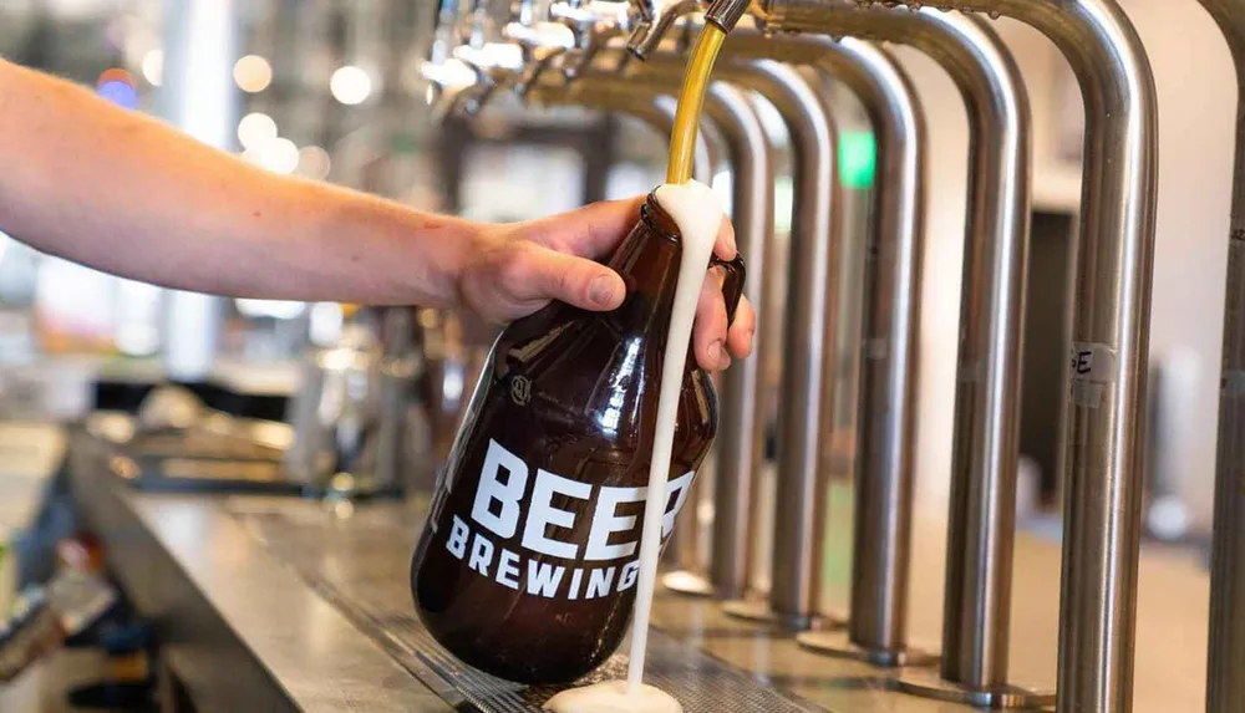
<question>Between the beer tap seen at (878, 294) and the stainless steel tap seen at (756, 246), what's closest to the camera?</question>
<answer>The beer tap, by the look of it.</answer>
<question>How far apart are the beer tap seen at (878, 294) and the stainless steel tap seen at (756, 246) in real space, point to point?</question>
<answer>About 0.30 metres.</answer>
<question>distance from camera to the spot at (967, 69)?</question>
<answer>Depth: 1.45 metres.</answer>
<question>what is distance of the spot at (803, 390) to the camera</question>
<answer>Depth: 1.72 metres.</answer>
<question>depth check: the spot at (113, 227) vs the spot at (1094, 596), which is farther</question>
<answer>The spot at (113, 227) is deeper.</answer>
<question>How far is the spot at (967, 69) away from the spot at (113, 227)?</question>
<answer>~0.58 metres</answer>
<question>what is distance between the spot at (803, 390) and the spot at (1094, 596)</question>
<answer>~0.49 metres</answer>
